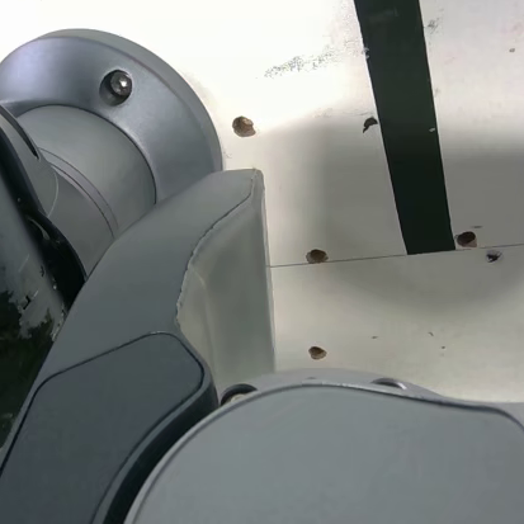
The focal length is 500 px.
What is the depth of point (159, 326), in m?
0.07
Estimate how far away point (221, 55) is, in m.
0.18
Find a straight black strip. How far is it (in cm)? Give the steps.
Pixel: (397, 91)
Edges: (372, 87), (430, 75)
Size in pixels = sqrt((430 - 372)^2 + (87 - 75)^2) = 59 px
True size ≈ 2.0 cm
Depth = focal length * true size / size in pixels = 500 * 2.0 / 59 = 16.9 cm
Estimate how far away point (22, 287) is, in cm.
12.9
